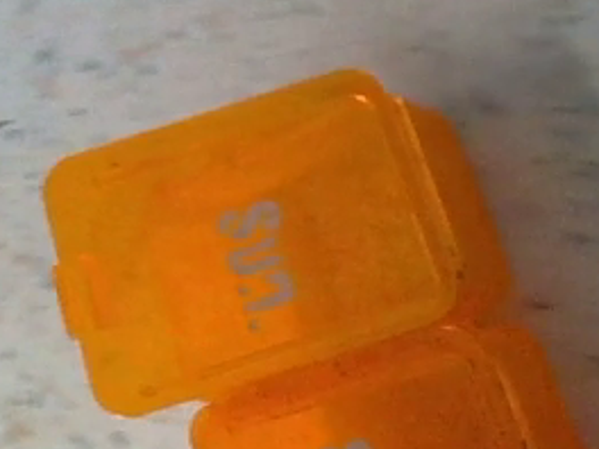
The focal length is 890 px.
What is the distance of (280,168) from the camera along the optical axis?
93mm

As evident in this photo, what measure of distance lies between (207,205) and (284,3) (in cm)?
4.7

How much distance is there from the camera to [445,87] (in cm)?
11.8

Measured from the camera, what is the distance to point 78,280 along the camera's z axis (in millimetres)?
96

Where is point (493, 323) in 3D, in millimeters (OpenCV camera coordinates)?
(22, 11, 105)

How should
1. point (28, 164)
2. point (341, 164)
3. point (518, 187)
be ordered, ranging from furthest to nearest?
point (28, 164), point (518, 187), point (341, 164)

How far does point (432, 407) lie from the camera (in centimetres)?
9.3

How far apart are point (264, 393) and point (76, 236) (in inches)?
1.06

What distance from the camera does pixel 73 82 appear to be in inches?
5.91

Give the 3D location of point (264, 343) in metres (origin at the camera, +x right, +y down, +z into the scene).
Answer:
(-0.004, 0.012, 0.093)

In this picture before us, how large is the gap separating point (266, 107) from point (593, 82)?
0.137 ft

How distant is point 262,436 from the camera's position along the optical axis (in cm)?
10.0

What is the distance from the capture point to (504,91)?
0.11 meters

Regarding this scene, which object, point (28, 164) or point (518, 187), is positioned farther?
point (28, 164)

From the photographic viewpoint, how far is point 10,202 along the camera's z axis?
0.517ft

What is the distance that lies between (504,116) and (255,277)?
0.04 metres

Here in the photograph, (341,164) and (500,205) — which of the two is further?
(500,205)

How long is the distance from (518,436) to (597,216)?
31mm

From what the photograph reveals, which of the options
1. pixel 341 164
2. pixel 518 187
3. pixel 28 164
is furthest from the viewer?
pixel 28 164

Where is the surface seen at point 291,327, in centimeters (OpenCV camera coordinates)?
(-0.1, 1.0, 9.3)

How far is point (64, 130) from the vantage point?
15.1 centimetres

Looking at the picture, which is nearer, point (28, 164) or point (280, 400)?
point (280, 400)

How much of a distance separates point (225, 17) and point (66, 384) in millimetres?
67
